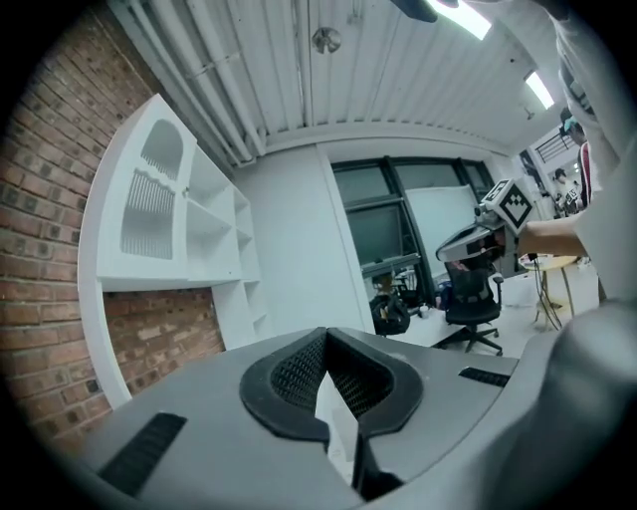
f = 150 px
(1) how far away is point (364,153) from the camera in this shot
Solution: About 1851 mm from the camera.
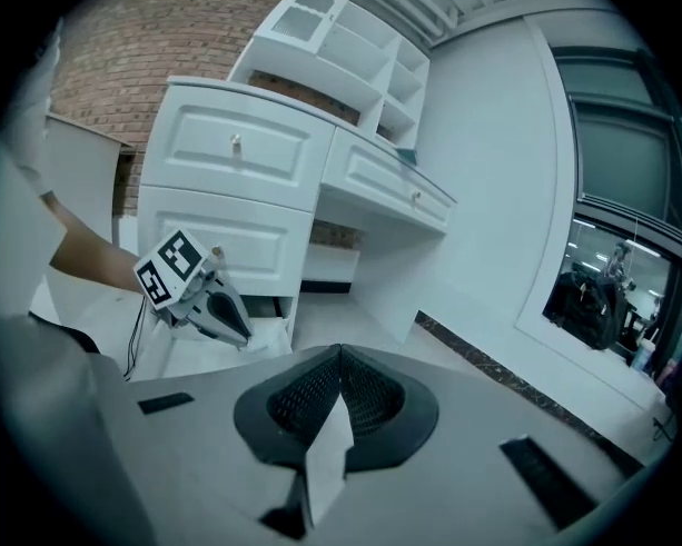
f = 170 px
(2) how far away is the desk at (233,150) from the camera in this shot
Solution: About 252 mm from the camera.
